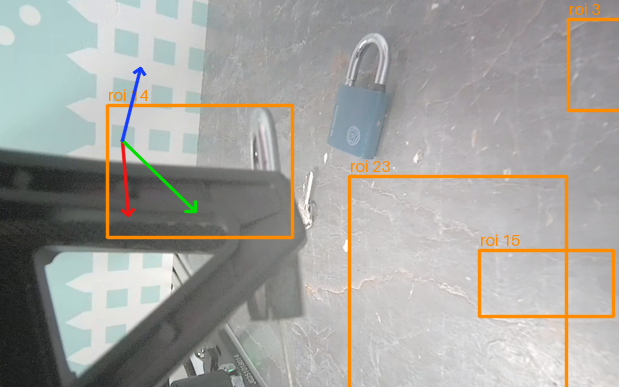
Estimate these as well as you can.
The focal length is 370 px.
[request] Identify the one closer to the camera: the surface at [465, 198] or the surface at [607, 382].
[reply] The nearer one is the surface at [607, 382].
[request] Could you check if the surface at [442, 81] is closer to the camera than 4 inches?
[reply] no
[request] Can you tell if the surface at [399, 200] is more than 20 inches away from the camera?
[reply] no
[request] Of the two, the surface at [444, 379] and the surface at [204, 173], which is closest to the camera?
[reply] The surface at [204, 173] is closer.
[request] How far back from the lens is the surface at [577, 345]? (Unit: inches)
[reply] I'd estimate 5.0 inches.
